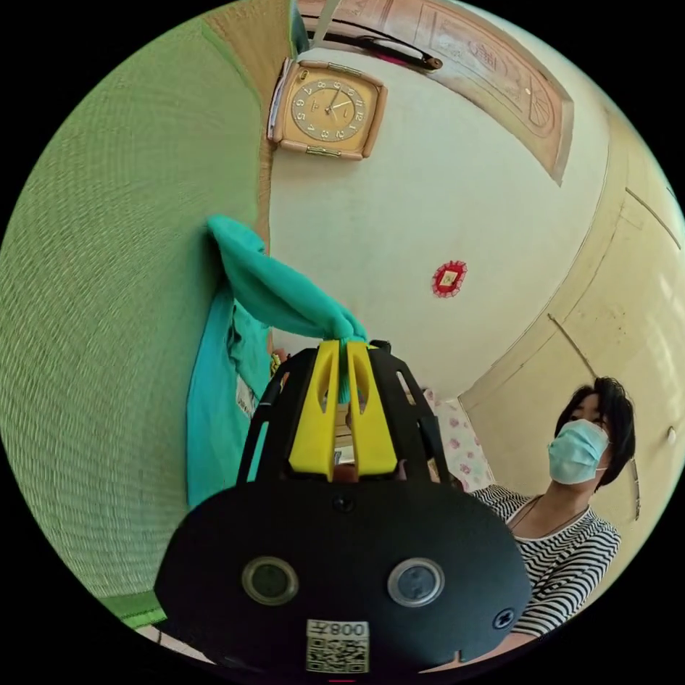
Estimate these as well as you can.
Question: Which is at less depth: the point at (250, 364) or the point at (233, 316)?
Answer: point at (233, 316)

Question: The point at (368, 502) and the point at (225, 353): which one is nearer to the camera?
Answer: point at (368, 502)

Question: Measure the straight-line distance from the point at (250, 364) to the point at (214, 351). Use meters. Number only.
Answer: 0.279

Question: I wonder if the point at (214, 351) is further away from the camera than the point at (231, 346). Write 1 for yes and 0 for no.
Answer: 0

